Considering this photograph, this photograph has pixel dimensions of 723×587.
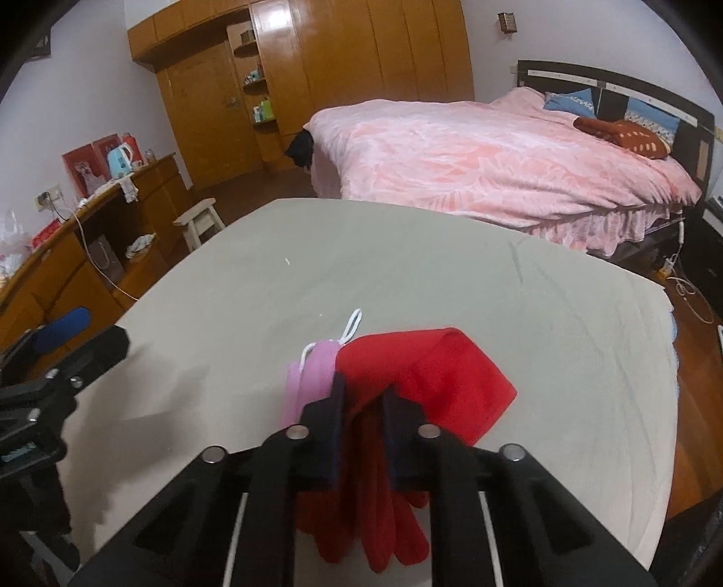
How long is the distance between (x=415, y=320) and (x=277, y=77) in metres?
2.983

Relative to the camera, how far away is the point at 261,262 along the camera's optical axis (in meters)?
0.286

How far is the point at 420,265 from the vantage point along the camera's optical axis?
0.232 meters

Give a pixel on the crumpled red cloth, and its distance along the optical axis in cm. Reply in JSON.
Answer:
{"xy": [434, 375], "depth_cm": 11.4}

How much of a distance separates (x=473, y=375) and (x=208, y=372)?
18.3 cm

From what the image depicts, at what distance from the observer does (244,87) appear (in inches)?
80.88

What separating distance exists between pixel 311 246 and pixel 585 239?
26.44 inches

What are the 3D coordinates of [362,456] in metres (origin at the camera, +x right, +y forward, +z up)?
(0.000, 0.104, -0.062)

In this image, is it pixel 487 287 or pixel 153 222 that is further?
pixel 153 222

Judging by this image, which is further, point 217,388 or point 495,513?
point 217,388

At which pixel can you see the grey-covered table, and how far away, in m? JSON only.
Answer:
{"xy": [406, 271], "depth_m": 0.230}

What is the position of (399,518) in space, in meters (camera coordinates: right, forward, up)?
(0.016, 0.092, -0.089)

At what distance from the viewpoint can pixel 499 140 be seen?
48.7 cm

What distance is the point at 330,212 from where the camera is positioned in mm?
342

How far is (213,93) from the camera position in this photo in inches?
84.57

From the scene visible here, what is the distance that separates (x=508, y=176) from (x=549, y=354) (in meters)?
0.422

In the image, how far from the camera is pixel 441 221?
0.921ft

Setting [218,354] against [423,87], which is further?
[423,87]

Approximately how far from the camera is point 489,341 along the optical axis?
0.166 meters
